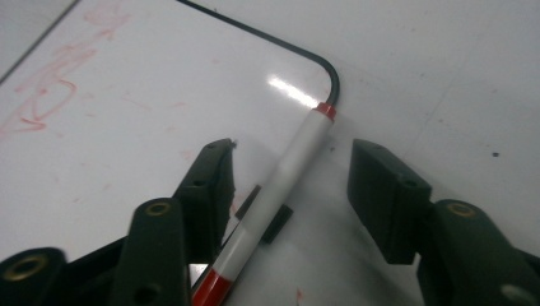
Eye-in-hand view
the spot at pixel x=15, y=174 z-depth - 6.1 inches
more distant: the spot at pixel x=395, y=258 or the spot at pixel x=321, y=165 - the spot at pixel x=321, y=165
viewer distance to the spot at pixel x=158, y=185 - 5.1 inches
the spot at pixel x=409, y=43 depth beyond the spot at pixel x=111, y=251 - 2.5 inches
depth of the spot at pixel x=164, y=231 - 2.4 inches
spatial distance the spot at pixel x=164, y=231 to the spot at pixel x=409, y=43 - 5.1 inches
